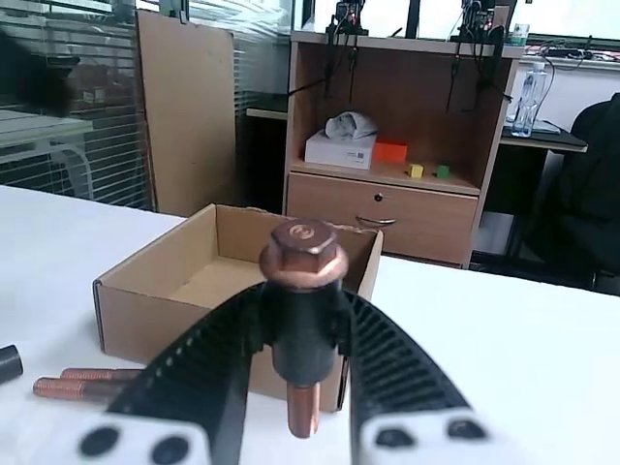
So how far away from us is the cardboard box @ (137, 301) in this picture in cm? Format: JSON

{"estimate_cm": 25.6}

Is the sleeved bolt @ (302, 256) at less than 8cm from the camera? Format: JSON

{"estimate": false}

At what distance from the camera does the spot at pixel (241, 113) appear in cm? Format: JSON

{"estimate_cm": 176.3}

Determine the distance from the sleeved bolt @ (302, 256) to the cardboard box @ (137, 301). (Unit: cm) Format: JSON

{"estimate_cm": 18.2}

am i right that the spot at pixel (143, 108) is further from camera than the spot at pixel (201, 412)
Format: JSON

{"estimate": true}

